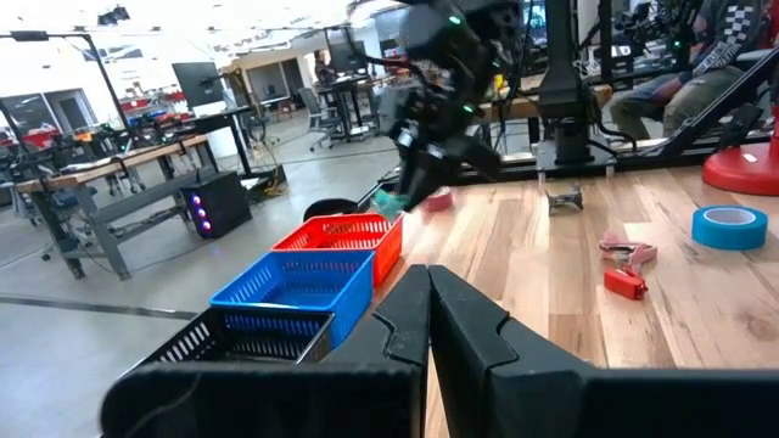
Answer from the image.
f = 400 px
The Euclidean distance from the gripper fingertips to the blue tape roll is 434 millimeters.
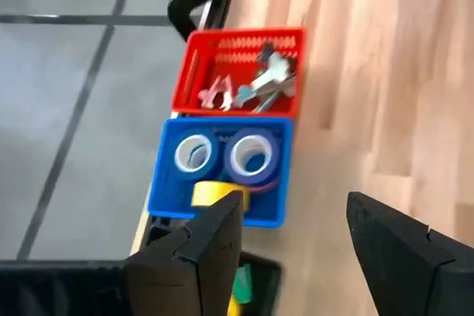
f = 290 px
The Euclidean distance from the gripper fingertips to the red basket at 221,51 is 327 millimeters.
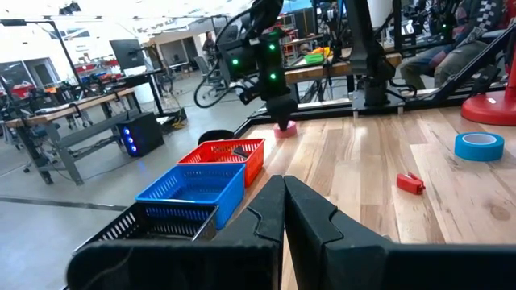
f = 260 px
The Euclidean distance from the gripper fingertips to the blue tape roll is 434 millimeters.
